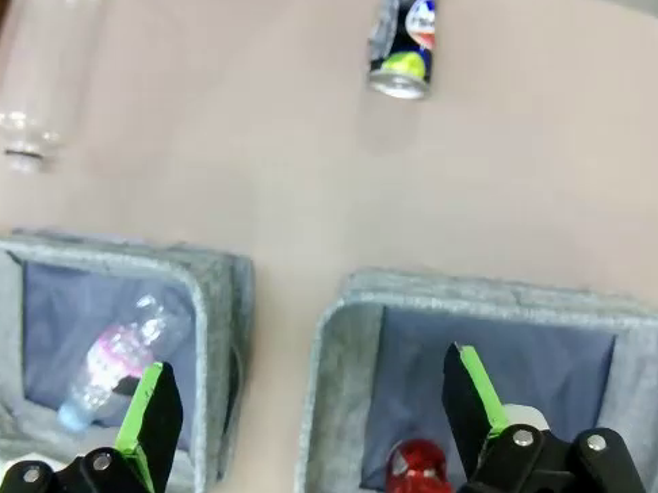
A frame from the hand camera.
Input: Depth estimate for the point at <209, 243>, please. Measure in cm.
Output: 43.1 cm
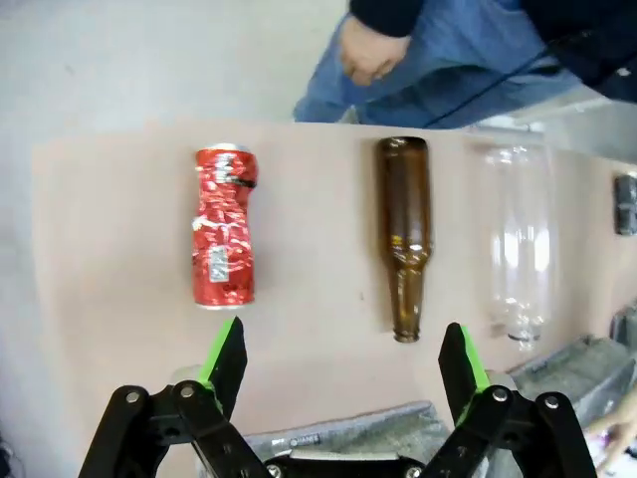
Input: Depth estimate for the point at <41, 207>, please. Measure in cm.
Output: 26.8 cm
